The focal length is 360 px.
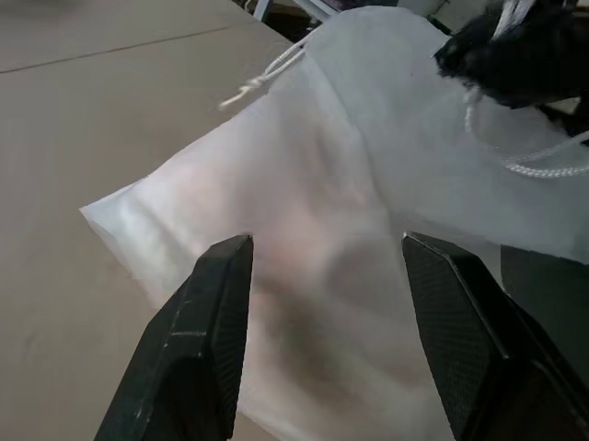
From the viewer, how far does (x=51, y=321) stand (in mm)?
148

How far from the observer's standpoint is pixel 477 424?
0.063 m

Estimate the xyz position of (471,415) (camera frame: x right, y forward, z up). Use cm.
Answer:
(3.1, 6.4, -3.5)

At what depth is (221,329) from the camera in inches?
2.57

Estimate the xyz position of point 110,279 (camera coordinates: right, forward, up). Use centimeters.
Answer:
(-8.3, 16.1, -2.6)

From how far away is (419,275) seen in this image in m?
0.091

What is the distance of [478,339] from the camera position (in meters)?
0.062

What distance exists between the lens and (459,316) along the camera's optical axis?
0.068 meters

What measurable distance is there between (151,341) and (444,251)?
62 millimetres

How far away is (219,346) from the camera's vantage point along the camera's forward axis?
0.209 ft

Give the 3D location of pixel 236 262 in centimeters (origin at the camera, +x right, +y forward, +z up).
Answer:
(-1.3, 8.0, -0.9)

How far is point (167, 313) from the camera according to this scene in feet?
0.215

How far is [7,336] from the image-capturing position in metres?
0.138
